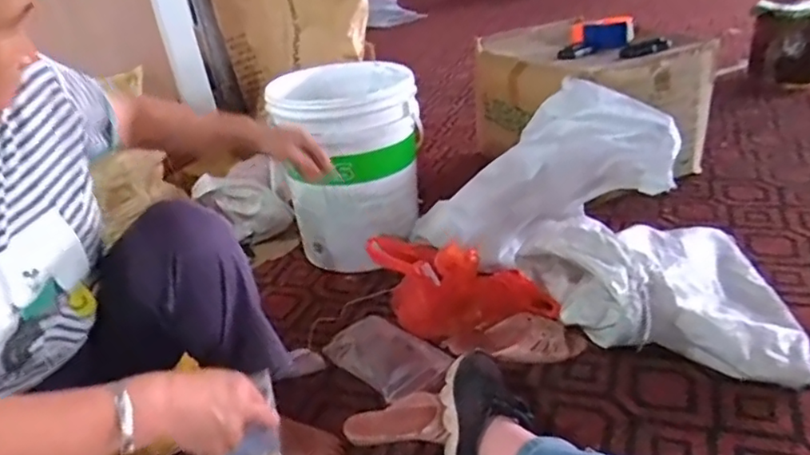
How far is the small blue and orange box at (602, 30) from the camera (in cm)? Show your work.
Opposite edges: (570, 38), (634, 30)
Physical span ≈ 15.7 cm
Apparent span = sqrt((634 - 570)^2 + (38 - 30)^2) = 64 px
Focal length ≈ 610 px
Depth = focal length * physical span / apparent span = 610 * 15.7 / 64 = 149.6 cm
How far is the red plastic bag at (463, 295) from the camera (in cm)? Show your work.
Opposite edges: (367, 241), (558, 316)
Physical span ≈ 35.4 cm
Apparent span = sqrt((558 - 367)^2 + (316 - 241)^2) = 205 px
Depth = focal length * physical span / apparent span = 610 * 35.4 / 205 = 105.3 cm
